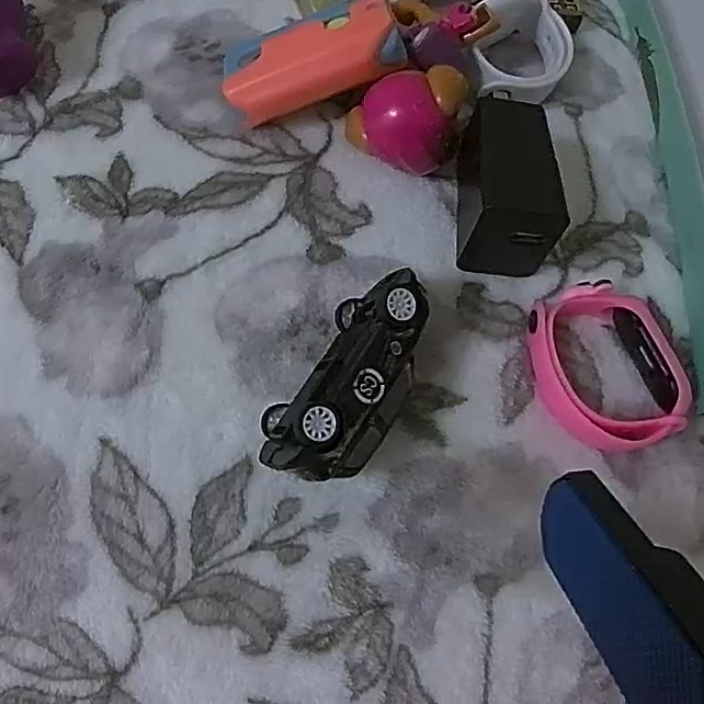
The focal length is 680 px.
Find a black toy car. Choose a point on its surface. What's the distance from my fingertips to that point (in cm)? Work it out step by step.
Where the fingertips would meet: pixel (252, 458), depth ≈ 13.1 cm
Black toy car: pixel (326, 432), depth ≈ 18.6 cm
Forward = object depth - fingertip depth = 18.6 - 13.1 = 5.5 cm
Right of the fingertips ≈ 2.1 cm
Down from the fingertips ≈ 0.7 cm
Total distance = √(forward² + right² + down²) = √(5.5² + 2.1² + 0.7²) = 5.9 cm
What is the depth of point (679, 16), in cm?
29.4
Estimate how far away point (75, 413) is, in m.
0.22
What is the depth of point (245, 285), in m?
0.24
